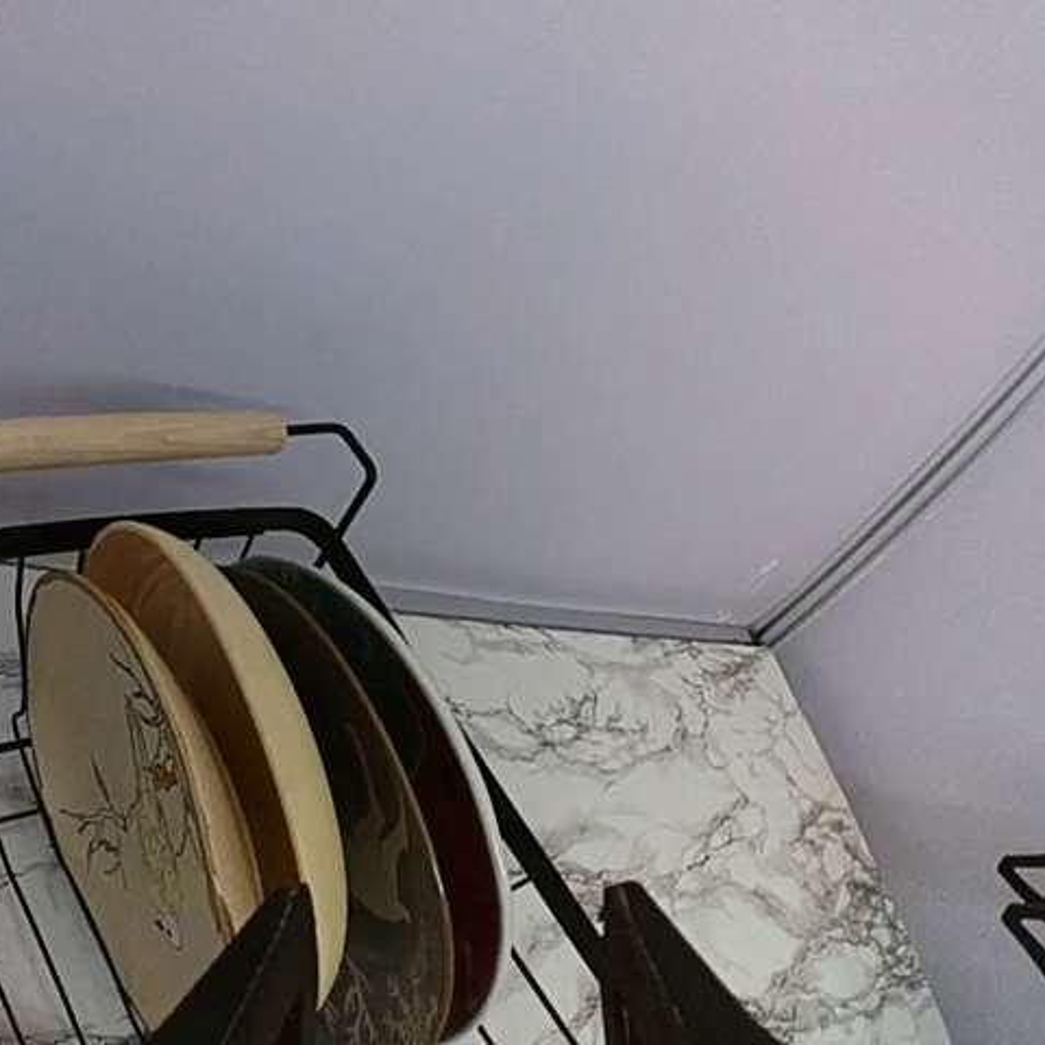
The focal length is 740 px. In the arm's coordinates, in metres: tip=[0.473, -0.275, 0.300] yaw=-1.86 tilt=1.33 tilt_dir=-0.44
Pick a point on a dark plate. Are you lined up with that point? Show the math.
Dark plate: at (386, 871)
Going straight down, the gripper lands: below the image
Offset right in the image ≈ 0.035 m
Offset up in the image ≈ 0.053 m
Image right, in the arm's axes = (cos(yaw), sin(yaw)) = (cos(-1.86), sin(-1.86)) = (-0.285, -0.958)
Image up, in the arm's axes = (-sin(yaw), cos(yaw)) = (0.958, -0.285)
Move = offset right × image right + offset up × image up = 0.035 × (-0.285, -0.958) + 0.053 × (0.958, -0.285) = (0.041, -0.049) m
Goal = tip + move = (0.473, -0.275) + (0.041, -0.049) = (0.514, -0.324) m
Length of the move = √(0.041² + (-0.049)²) = 0.064 m
Lined up (within 0.02 m)? 0.064 ≥ 0.02, so no
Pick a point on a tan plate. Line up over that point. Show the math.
Tan plate: at (225, 675)
Going straight down, the gripper lands: below the image
Offset right in the image ≈ -0.028 m
Offset up in the image ≈ 0.084 m
Image right, in the arm's axes = (cos(yaw), sin(yaw)) = (cos(-1.86), sin(-1.86)) = (-0.285, -0.958)
Image up, in the arm's axes = (-sin(yaw), cos(yaw)) = (0.958, -0.285)
Move = offset right × image right + offset up × image up = -0.028 × (-0.285, -0.958) + 0.084 × (0.958, -0.285) = (0.088, 0.003) m
Goal = tip + move = (0.473, -0.275) + (0.088, 0.003) = (0.561, -0.272) m
Length of the move = √(0.088² + 0.003²) = 0.088 m
Lined up already (within 0.02 m)? 0.088 ≥ 0.02, so no
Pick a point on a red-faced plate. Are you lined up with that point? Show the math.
Red-faced plate: at (460, 795)
Going straight down, the gripper lands: below the image
Offset right in the image ≈ 0.043 m
Offset up in the image ≈ 0.068 m
Image right, in the arm's axes = (cos(yaw), sin(yaw)) = (cos(-1.86), sin(-1.86)) = (-0.285, -0.958)
Image up, in the arm's axes = (-sin(yaw), cos(yaw)) = (0.958, -0.285)
Move = offset right × image right + offset up × image up = 0.043 × (-0.285, -0.958) + 0.068 × (0.958, -0.285) = (0.053, -0.061) m
Goal = tip + move = (0.473, -0.275) + (0.053, -0.061) = (0.526, -0.336) m
Length of the move = √(0.053² + (-0.061)²) = 0.081 m
Lined up (within 0.02 m)? 0.081 ≥ 0.02, so no
